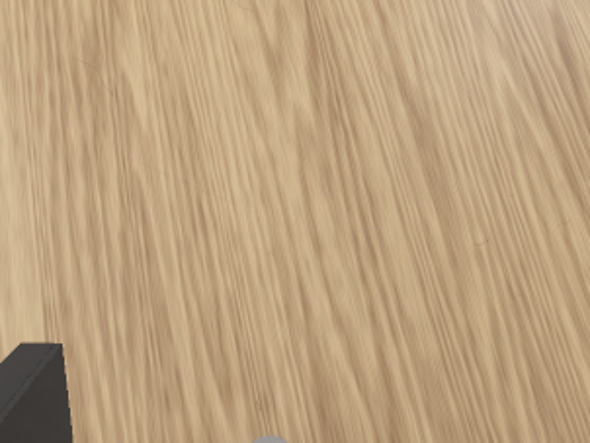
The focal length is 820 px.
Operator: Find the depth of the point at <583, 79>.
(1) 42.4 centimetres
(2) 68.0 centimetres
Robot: (1) 42.4 centimetres
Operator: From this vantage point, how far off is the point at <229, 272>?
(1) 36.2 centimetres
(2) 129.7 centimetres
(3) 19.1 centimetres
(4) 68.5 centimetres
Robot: (1) 36.2 centimetres
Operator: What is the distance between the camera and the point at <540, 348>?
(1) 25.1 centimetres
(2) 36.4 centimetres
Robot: (2) 36.4 centimetres
